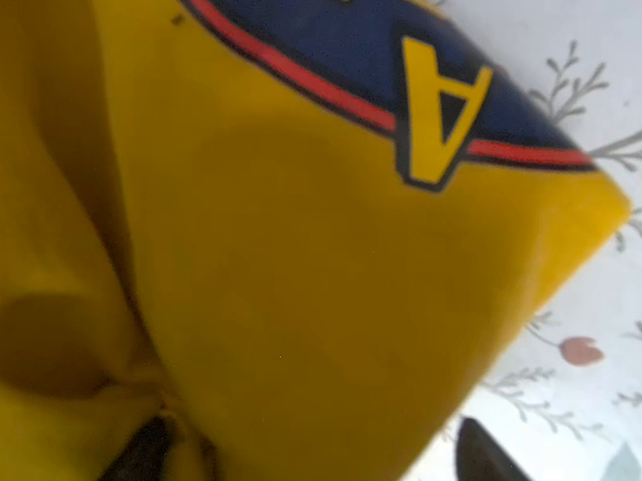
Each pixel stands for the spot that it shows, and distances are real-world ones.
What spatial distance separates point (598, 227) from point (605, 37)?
4.1 cm

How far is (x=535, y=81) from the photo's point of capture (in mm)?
97

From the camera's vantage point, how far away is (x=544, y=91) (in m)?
0.097

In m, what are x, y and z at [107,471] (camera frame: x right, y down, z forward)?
(-0.040, 0.040, 0.079)

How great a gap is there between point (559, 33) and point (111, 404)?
0.134 m

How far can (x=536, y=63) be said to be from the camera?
0.316 ft

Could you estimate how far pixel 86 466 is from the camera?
0.095 metres

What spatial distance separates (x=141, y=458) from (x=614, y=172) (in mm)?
120

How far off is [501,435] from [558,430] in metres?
0.014

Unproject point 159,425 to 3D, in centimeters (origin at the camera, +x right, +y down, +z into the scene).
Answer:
(-3.6, 3.8, 9.4)

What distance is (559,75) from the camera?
9.6cm

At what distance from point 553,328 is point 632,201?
1.34 inches

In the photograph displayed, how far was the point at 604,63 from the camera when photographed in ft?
0.310

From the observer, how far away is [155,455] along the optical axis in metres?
0.090

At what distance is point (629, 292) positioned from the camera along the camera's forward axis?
0.341 feet

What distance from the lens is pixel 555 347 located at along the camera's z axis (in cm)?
10.9

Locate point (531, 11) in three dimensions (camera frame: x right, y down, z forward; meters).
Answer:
(0.049, -0.050, 0.094)
